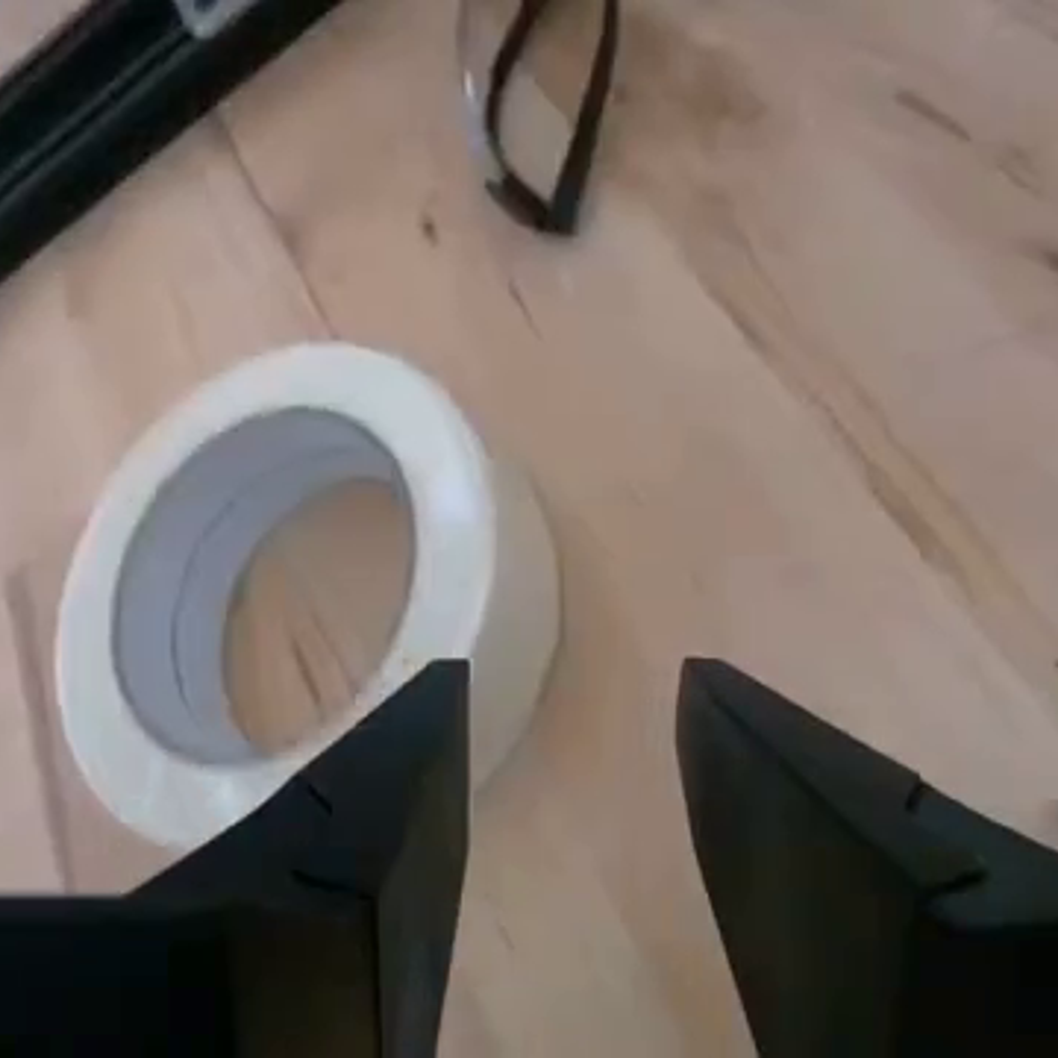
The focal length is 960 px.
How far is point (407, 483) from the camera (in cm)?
19.8
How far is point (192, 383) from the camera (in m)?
0.29
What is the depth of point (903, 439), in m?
0.20
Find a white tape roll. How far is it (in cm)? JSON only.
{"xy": [324, 415], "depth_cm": 21.9}
